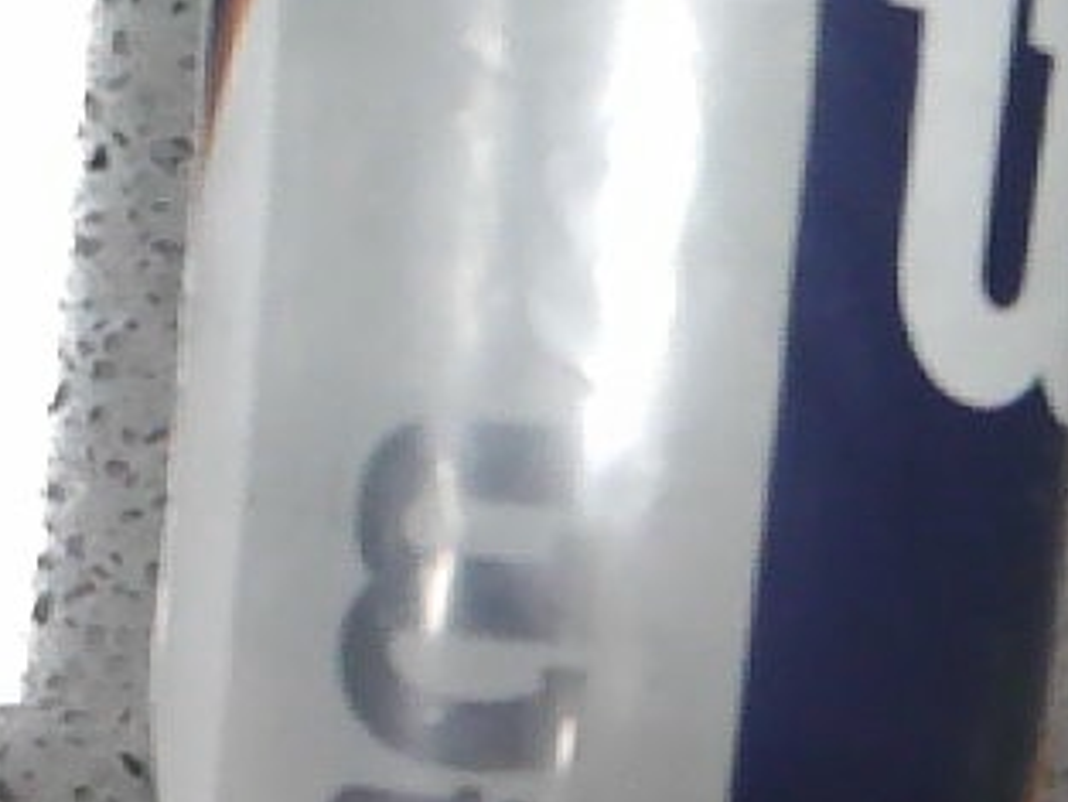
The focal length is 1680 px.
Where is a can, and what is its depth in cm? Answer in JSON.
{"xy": [646, 199], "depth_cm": 8.1}
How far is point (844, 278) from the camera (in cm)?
8.2
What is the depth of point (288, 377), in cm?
8.5
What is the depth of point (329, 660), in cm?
8.5
